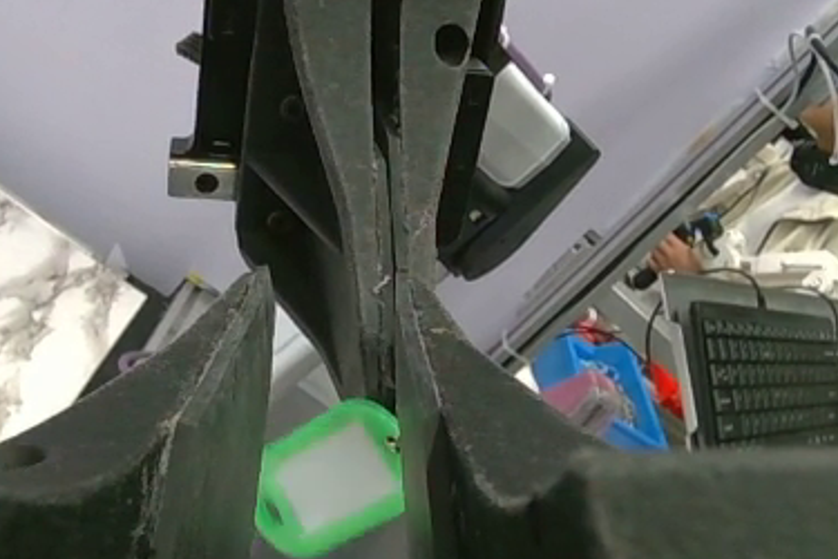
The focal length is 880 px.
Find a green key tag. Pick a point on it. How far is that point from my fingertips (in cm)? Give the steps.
Where the fingertips would meet: at (332, 298), depth ≈ 14.9 cm
Green key tag: at (331, 477), depth ≈ 15.2 cm
Forward = object depth − fingertip depth = 15.2 − 14.9 = 0.3 cm
Right of the fingertips ≈ 0.0 cm
Down from the fingertips ≈ 3.2 cm
Total distance = √(forward² + right² + down²) = √(0.3² + 0.0² + 3.2²) = 3.2 cm
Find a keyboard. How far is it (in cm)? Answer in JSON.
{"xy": [763, 367], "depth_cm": 71.8}
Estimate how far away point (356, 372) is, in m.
0.164
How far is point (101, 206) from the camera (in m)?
0.900
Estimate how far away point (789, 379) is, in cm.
75.6
